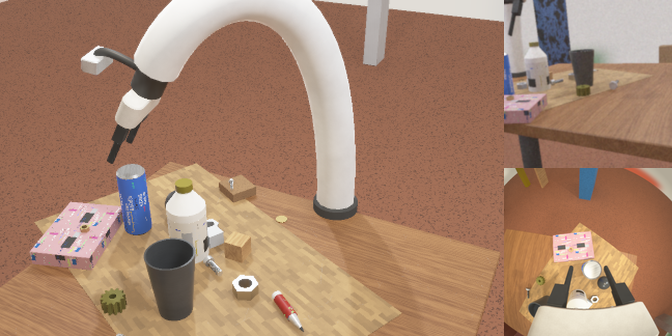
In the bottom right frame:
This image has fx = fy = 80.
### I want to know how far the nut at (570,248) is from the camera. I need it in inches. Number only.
12.1

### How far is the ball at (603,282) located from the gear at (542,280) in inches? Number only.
9.9

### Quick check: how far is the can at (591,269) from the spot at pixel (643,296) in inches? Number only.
61.3

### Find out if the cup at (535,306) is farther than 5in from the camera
Yep.

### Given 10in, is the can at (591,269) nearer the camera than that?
Yep.

